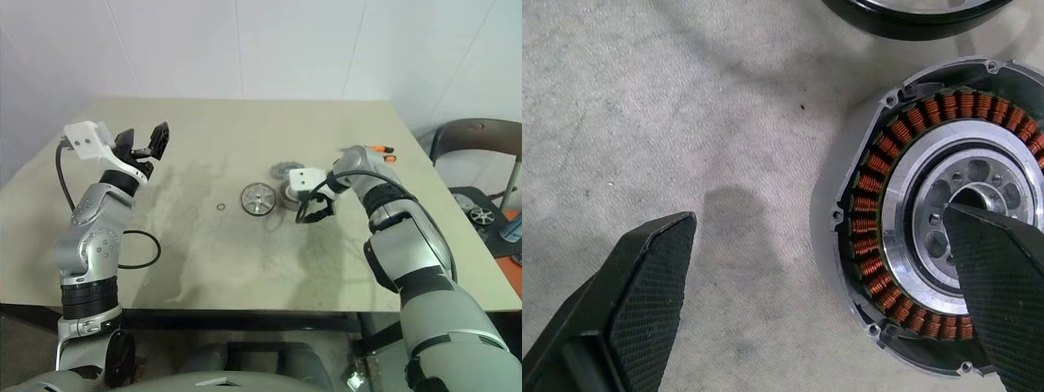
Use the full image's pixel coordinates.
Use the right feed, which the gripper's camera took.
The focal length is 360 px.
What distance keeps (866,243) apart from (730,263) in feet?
0.14

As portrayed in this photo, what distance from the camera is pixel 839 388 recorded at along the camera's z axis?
126mm

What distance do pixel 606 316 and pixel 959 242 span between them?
0.08 metres

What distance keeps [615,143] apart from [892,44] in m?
0.10

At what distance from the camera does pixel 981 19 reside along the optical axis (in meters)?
0.11

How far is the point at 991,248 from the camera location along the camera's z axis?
0.08 meters

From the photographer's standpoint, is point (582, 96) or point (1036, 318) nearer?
point (1036, 318)

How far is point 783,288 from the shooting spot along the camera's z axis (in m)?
0.12

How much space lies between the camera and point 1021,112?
0.12 m

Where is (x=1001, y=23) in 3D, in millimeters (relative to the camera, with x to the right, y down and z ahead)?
(84, -67, 135)

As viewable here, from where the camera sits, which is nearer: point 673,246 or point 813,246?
point 673,246

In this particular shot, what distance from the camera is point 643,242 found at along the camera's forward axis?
0.233 feet

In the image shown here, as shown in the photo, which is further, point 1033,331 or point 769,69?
point 769,69

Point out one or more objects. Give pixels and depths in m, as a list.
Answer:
- housing [836,216]: 0.104 m

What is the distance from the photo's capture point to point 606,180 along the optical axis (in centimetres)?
11.1

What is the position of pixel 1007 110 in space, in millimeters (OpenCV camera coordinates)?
(74, -28, 116)

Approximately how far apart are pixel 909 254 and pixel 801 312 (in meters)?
0.04

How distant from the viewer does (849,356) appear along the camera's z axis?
0.416ft
